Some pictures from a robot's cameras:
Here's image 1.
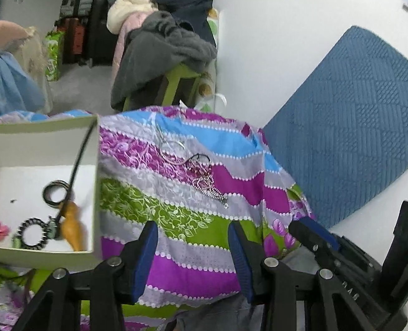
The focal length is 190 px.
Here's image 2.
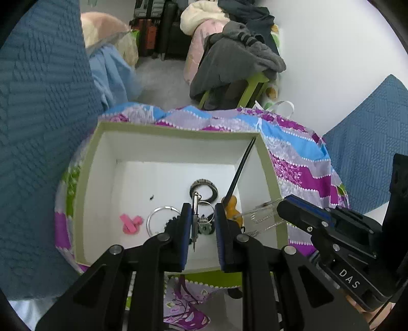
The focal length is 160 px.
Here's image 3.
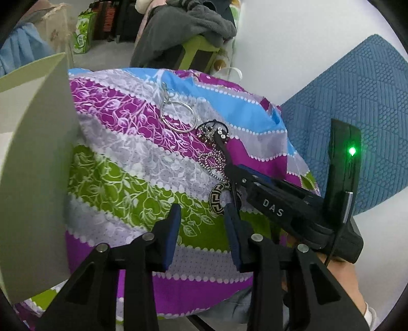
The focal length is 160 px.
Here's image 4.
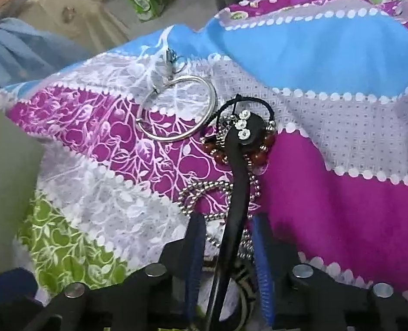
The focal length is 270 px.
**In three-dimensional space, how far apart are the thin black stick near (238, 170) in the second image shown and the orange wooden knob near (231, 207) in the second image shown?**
around 2.5 in

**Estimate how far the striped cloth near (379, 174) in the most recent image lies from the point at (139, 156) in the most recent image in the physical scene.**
around 6.4 in

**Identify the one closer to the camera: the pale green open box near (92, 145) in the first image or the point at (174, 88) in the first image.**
the pale green open box near (92, 145) in the first image

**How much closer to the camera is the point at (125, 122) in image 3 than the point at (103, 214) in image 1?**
2.1 in

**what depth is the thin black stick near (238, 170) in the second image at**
around 9.3 in

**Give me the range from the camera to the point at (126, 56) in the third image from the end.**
around 18.3 in

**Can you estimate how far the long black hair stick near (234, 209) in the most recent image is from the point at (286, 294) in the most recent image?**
around 2.3 in

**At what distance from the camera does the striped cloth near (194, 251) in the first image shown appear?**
around 10.4 in

